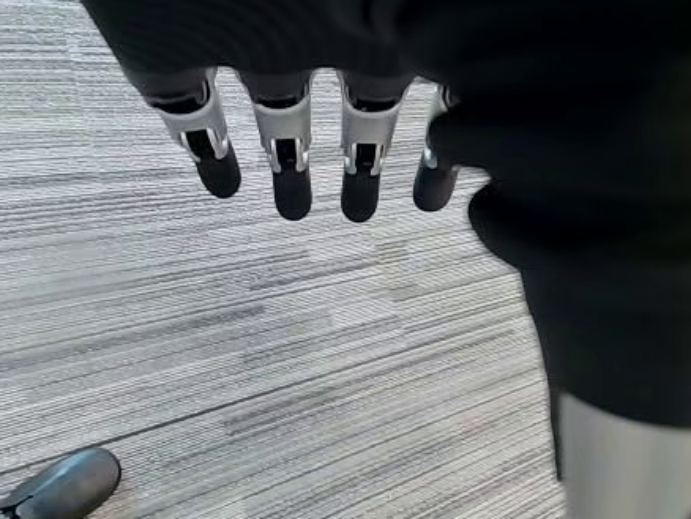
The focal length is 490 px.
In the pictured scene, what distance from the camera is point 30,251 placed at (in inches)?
21.13

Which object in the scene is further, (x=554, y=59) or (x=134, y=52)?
(x=134, y=52)

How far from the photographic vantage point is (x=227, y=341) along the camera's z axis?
592 mm

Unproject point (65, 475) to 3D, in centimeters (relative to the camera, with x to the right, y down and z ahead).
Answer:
(-28.0, 21.6, 47.6)

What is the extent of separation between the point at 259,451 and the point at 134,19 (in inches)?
22.28

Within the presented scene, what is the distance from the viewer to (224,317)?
599mm

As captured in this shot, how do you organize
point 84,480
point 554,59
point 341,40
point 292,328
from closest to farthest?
point 554,59 < point 341,40 < point 84,480 < point 292,328

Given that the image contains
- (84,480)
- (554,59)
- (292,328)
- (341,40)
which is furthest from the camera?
(292,328)

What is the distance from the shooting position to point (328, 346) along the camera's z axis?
0.646 metres

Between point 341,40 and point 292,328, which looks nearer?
point 341,40

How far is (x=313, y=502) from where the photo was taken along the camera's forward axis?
0.577 metres

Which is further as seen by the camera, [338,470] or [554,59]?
[338,470]

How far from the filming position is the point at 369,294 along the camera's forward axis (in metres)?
0.695

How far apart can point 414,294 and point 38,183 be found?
50.3 centimetres

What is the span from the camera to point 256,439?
572 millimetres

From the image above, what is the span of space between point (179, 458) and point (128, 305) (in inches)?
7.19

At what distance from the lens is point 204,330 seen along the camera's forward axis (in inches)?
23.01

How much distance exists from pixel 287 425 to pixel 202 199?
30.6 centimetres

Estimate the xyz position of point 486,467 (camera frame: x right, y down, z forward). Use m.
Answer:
(0.200, 0.297, 0.694)

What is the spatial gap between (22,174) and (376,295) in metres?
0.461

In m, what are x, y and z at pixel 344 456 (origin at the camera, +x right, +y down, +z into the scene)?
(-0.002, 0.249, 0.610)

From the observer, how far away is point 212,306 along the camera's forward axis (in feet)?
1.959
